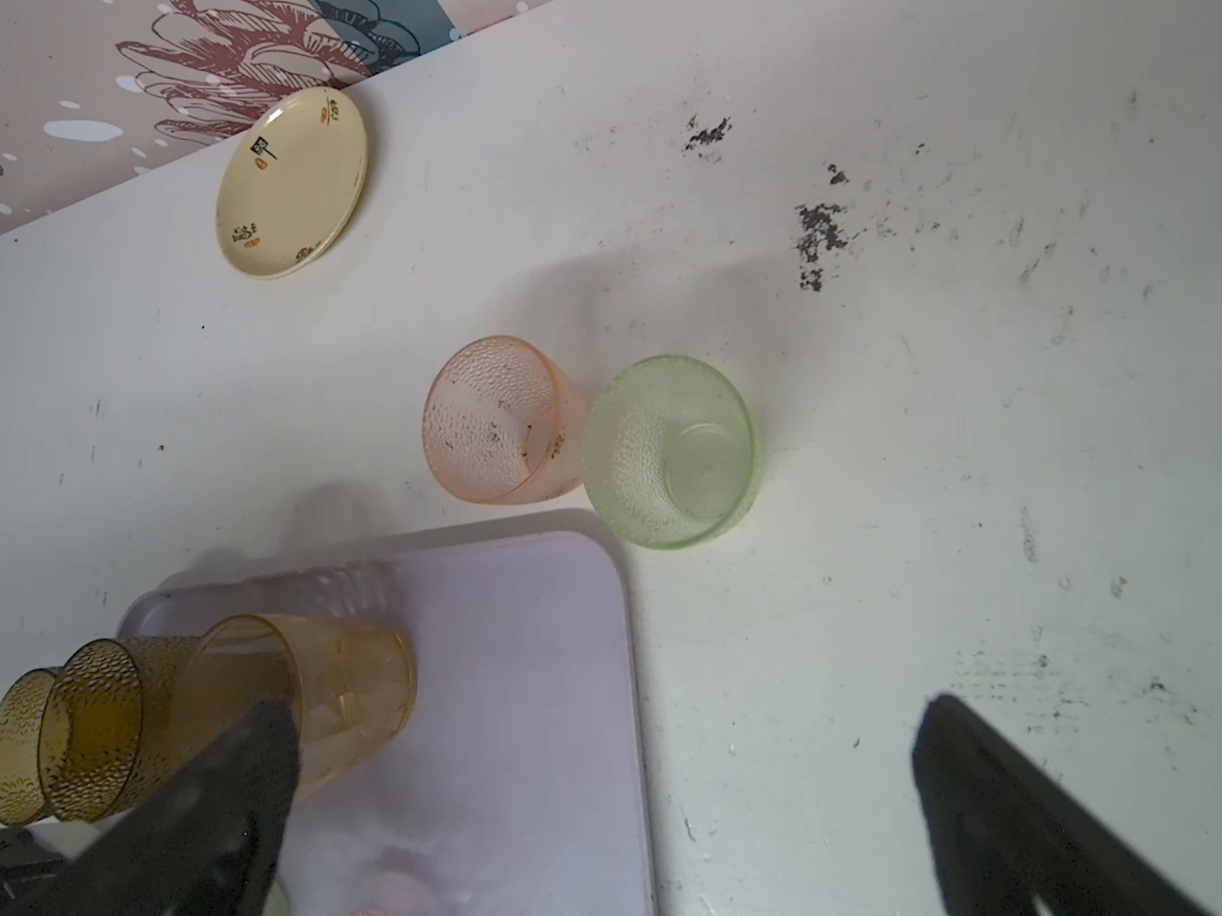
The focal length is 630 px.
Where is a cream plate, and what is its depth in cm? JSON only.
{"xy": [295, 176], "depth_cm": 50.3}
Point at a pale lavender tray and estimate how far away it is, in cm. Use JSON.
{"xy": [482, 834], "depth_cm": 32.0}
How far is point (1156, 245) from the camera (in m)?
0.28
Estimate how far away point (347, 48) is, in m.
0.50
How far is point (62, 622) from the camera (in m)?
0.48
